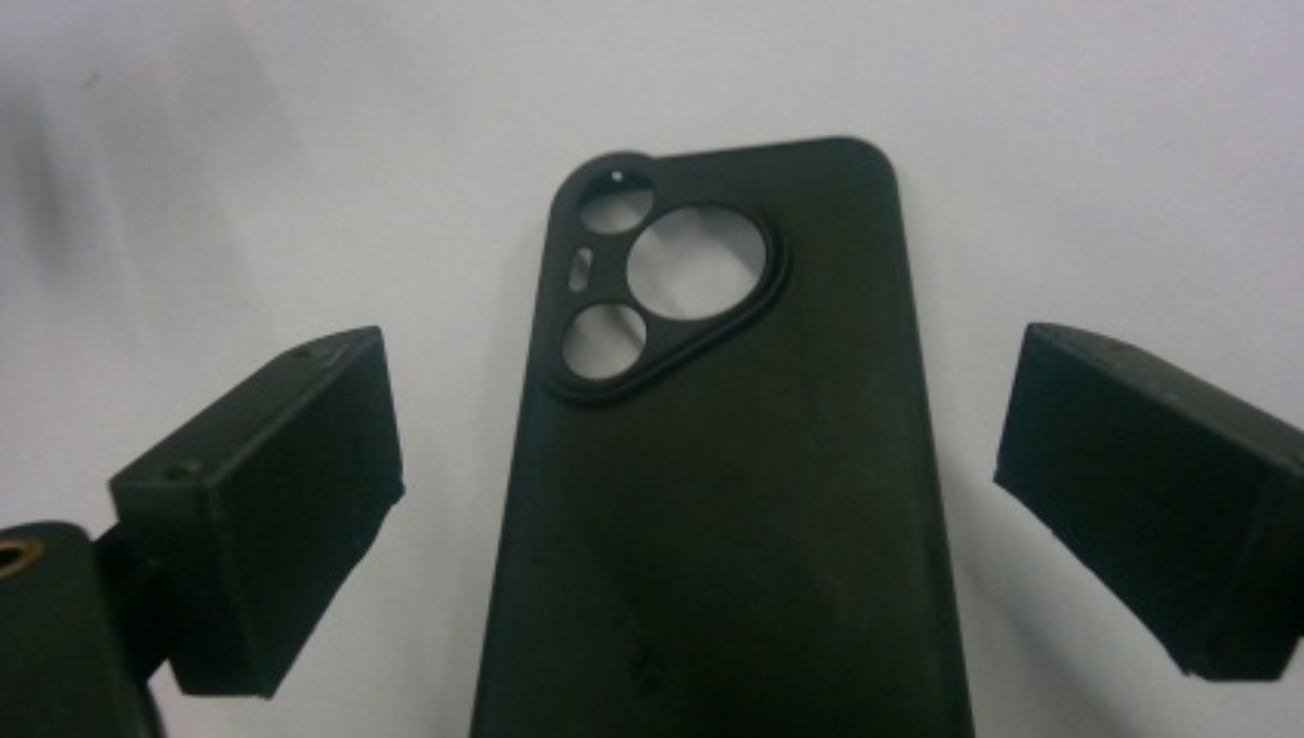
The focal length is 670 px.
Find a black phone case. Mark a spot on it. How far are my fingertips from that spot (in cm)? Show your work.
Where the fingertips would meet: at (703, 407), depth: about 11.2 cm
Black phone case: at (727, 595), depth: about 10.7 cm
Forward = object depth - fingertip depth = 10.7 - 11.2 = -0.5 cm
Right of the fingertips: about 0.3 cm
Down from the fingertips: about 3.0 cm
Straight-line distance = sqrt(forward^2 + right^2 + down^2) = sqrt((-0.5)^2 + 0.3^2 + 3.0^2) = 3.1 cm
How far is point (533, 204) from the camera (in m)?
0.170
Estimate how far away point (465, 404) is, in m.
0.147
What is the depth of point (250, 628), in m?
0.061
